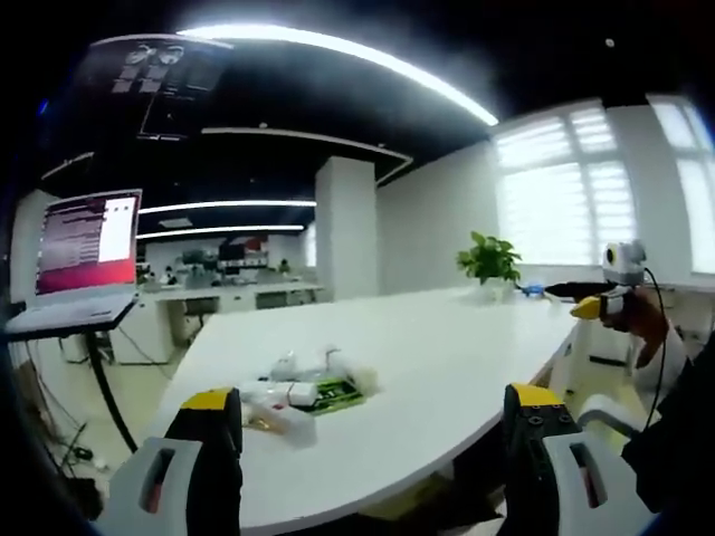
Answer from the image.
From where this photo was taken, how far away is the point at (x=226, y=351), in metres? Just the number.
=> 0.54
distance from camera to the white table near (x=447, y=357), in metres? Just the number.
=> 0.50
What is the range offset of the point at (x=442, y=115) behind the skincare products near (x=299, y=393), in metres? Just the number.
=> 1.90
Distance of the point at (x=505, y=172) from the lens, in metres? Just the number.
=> 2.31
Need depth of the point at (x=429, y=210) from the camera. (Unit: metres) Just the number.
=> 3.49
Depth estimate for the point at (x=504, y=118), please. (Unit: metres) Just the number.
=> 2.10
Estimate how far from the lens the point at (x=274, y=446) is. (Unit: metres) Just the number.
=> 0.22
